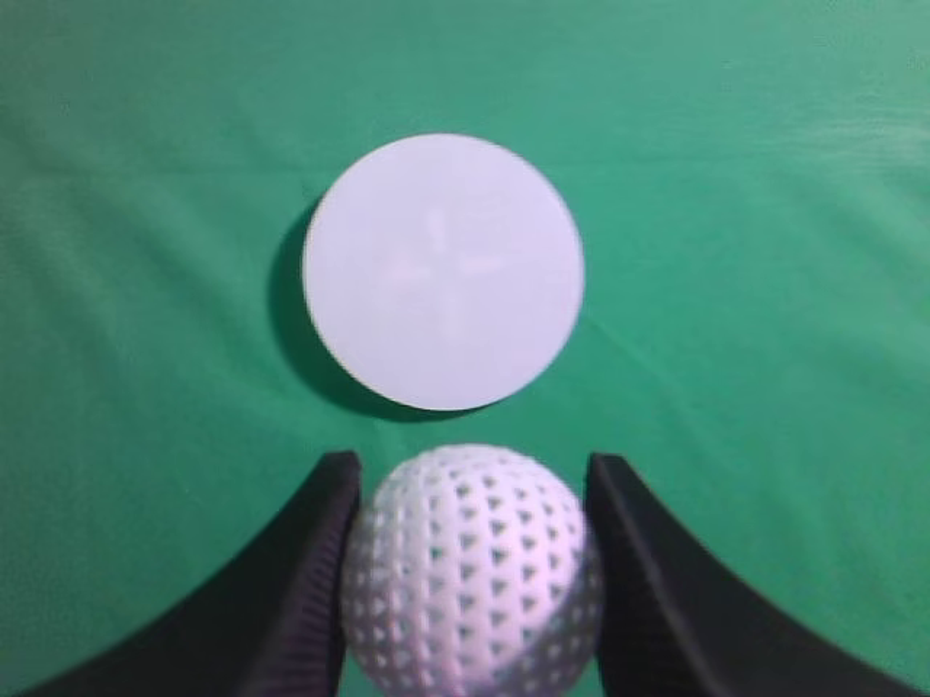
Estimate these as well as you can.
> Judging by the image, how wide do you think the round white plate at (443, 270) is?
~5.0 inches.
